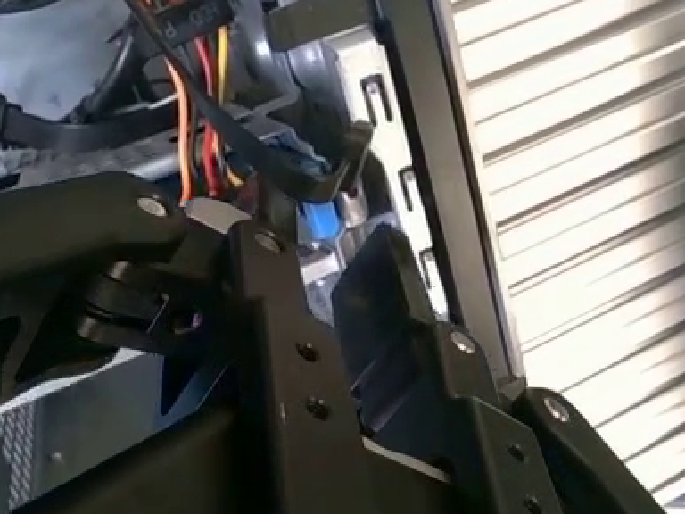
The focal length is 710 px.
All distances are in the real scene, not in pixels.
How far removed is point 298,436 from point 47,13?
10.33 inches

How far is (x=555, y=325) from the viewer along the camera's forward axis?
433mm

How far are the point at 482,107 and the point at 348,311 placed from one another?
252 millimetres

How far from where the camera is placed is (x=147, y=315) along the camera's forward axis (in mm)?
108

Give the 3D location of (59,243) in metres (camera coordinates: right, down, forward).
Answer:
(-0.037, -0.002, 0.090)

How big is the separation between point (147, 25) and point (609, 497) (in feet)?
0.440

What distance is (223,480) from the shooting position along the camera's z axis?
2.97 inches

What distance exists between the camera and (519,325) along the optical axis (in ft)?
1.391

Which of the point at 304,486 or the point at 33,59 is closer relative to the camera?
the point at 304,486

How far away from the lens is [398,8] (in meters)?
0.158

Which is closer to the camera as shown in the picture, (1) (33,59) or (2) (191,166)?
(2) (191,166)

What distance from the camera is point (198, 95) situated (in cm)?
16.5

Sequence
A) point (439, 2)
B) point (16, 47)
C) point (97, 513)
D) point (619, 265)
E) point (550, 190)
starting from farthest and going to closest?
point (619, 265) > point (550, 190) > point (16, 47) > point (439, 2) > point (97, 513)

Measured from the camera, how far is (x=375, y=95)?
166mm

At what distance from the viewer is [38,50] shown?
28.3 cm

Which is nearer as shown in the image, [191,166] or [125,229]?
[125,229]

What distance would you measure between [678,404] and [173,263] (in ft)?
1.563

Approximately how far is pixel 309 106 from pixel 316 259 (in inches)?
1.98

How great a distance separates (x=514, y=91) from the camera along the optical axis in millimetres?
376

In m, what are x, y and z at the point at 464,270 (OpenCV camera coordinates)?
(0.031, 0.003, 0.185)

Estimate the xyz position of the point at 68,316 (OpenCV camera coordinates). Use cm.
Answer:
(-4.1, 0.9, 10.3)

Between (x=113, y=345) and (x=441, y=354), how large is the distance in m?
0.053

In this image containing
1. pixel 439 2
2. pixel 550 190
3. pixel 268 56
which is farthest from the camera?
pixel 550 190
